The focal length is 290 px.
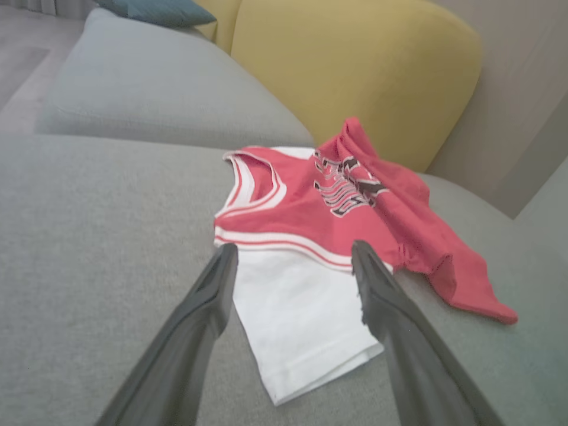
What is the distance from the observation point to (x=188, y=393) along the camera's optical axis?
0.200 ft

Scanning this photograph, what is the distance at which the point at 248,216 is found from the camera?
0.812 ft

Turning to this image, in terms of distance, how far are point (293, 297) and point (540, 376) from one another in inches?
9.59

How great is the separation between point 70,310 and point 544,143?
2.969 feet

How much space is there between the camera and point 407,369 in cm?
6.2

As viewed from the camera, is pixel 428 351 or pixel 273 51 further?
pixel 273 51

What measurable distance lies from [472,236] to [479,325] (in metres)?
0.188

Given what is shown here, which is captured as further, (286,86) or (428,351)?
(286,86)

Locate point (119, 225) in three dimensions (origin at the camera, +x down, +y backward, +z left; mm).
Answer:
(10, -230, 129)

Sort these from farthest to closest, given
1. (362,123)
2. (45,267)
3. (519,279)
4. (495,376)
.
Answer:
(362,123)
(519,279)
(495,376)
(45,267)

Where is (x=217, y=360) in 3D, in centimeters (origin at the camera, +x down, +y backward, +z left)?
(8.8, -16.8, 3.9)

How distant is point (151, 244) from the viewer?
0.222 meters

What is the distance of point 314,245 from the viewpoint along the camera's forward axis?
254mm

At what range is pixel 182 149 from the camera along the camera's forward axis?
0.385 metres

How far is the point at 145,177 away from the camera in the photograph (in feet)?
0.978

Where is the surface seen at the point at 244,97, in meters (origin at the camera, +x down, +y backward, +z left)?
(-0.279, -0.716, 0.094)

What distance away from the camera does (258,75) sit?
114.2 cm

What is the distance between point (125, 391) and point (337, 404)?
0.153 meters

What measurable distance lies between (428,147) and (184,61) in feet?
2.340

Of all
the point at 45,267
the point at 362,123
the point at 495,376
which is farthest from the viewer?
the point at 362,123

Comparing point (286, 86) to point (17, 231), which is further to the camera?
point (286, 86)

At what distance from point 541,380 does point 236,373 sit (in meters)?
0.277

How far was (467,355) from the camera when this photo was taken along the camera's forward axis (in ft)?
0.748
